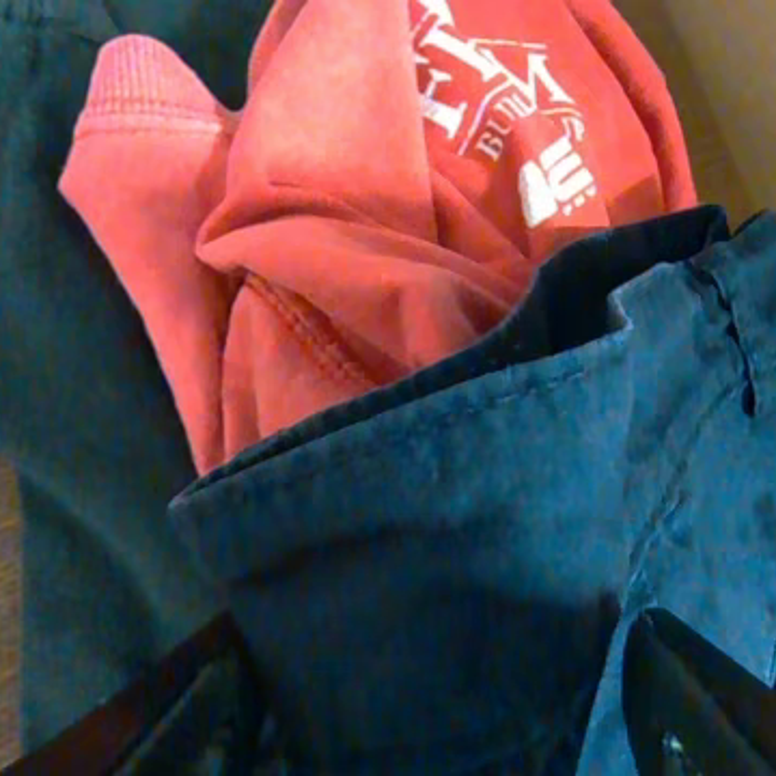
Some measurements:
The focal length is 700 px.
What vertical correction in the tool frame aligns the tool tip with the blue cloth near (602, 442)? 2.2 centimeters up.
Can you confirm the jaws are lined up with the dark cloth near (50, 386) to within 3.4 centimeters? No.
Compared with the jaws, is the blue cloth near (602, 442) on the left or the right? Right.
